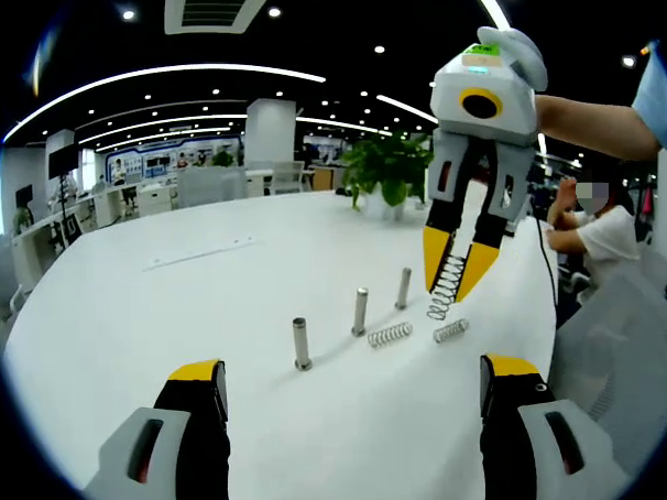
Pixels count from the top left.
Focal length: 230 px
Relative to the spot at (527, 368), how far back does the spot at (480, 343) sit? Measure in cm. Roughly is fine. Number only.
17

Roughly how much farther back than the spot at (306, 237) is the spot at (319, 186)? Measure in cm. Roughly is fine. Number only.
401

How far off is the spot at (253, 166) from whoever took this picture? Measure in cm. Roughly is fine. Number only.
412

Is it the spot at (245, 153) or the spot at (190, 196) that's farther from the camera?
spot at (245, 153)

